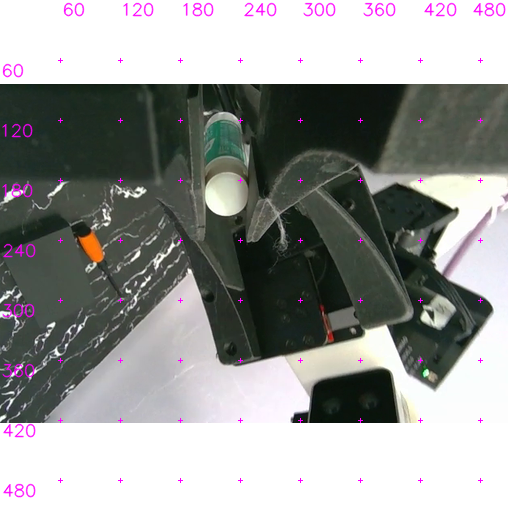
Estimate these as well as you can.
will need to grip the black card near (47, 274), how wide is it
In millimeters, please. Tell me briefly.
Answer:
Edge to edge, the black card near (47, 274) spans 101 mm.
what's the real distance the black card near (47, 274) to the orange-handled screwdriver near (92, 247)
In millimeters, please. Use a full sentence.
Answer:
distance from the black card near (47, 274) to the orange-handled screwdriver near (92, 247) is roughly 79 mm
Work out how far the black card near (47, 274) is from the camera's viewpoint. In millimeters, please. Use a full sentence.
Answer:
The image puts the black card near (47, 274) at a depth of 529 mm.
